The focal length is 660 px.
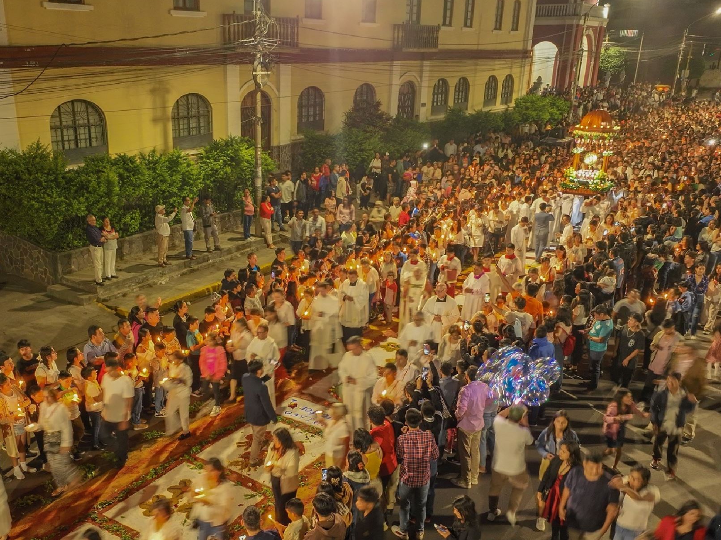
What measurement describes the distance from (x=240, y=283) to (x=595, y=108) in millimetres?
34509

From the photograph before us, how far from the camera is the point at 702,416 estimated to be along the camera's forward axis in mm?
10030

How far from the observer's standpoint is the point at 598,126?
60.0ft

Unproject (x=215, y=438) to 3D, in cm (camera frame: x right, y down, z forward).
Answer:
(-198, 231, 896)

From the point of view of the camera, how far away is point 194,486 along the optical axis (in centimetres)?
621

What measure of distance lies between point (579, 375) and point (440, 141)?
762 inches

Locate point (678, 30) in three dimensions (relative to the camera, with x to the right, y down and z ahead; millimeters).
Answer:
(34031, -25737, 71149)

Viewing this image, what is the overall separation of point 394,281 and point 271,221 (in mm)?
6250

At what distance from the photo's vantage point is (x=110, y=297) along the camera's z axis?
1379 cm

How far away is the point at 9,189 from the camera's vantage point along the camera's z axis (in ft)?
45.1

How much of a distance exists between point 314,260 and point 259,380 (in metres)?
5.21

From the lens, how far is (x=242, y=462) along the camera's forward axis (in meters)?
8.45

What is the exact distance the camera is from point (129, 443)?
882 centimetres

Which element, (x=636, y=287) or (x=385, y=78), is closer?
(x=636, y=287)

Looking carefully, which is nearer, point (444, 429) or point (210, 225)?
point (444, 429)

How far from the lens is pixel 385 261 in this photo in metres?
12.6

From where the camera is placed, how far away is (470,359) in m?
8.20

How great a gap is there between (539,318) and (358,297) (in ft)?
9.48

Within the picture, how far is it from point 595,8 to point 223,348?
4801 centimetres

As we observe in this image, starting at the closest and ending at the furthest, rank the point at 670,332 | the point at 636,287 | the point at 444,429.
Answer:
1. the point at 444,429
2. the point at 670,332
3. the point at 636,287

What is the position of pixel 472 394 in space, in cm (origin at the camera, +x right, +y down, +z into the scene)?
(127, 141, 751)

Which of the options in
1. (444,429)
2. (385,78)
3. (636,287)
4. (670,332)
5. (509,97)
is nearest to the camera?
(444,429)

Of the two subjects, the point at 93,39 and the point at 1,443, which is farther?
the point at 93,39
